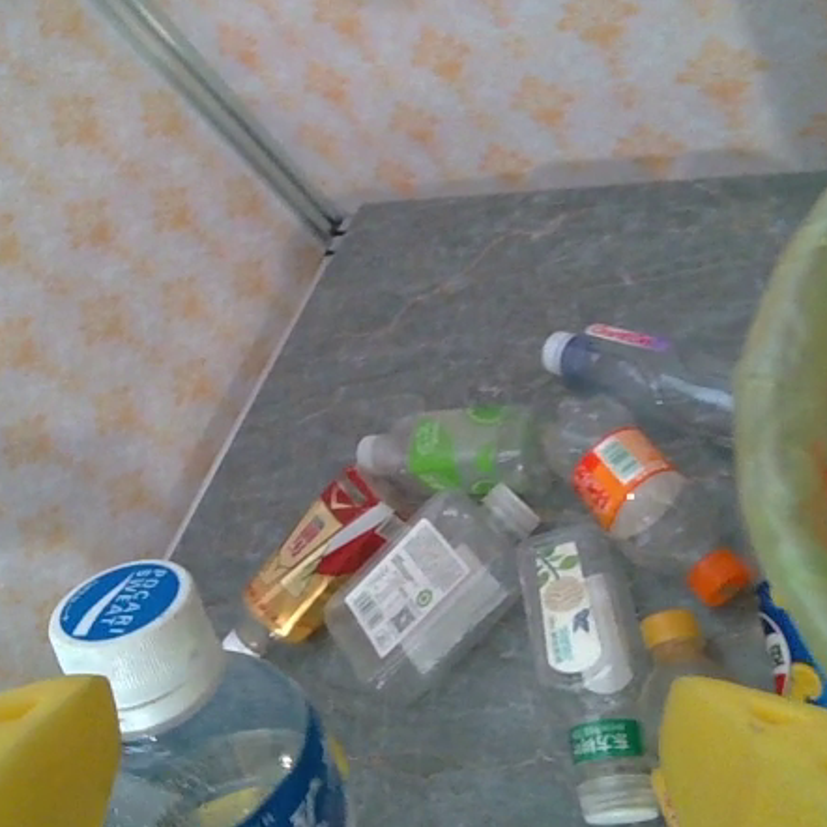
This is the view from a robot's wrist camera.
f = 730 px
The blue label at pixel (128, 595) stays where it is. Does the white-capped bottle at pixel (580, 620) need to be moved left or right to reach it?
left
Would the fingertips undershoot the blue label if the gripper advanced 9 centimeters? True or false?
false
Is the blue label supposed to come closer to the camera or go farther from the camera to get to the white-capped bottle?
farther
